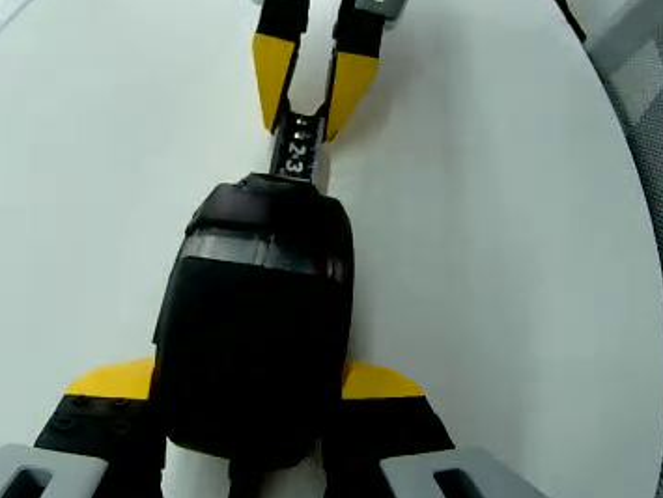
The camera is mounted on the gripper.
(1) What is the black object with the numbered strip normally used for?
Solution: Measuring lengths
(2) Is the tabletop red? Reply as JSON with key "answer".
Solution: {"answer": "no"}
(3) If I'm looking through this camera, how far away is pixel (583, 267)? Report lengths in inches.
Solution: 8 inches
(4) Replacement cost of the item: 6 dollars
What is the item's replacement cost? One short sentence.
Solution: The replacement cost is 6 dollars.
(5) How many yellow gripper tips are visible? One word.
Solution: Four
